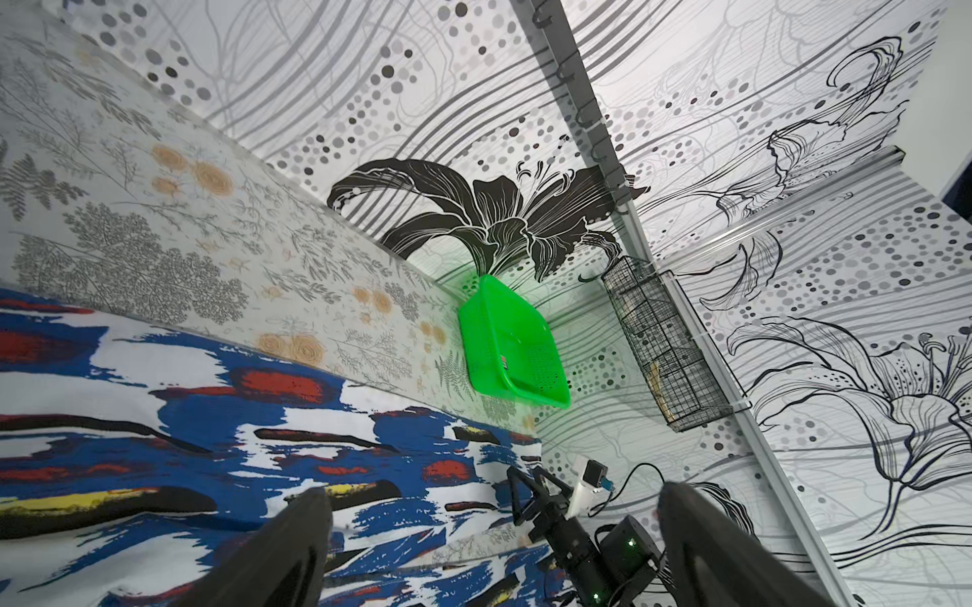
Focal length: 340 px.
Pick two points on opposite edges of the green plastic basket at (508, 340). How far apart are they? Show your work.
Real size: about 27.5 cm
Opposite edges: (489, 276), (524, 403)
Apparent size = sqrt((524 - 489)^2 + (403 - 276)^2) = 132 px
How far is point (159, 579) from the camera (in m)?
0.244
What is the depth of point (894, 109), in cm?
68.9
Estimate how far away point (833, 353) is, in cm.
70.4
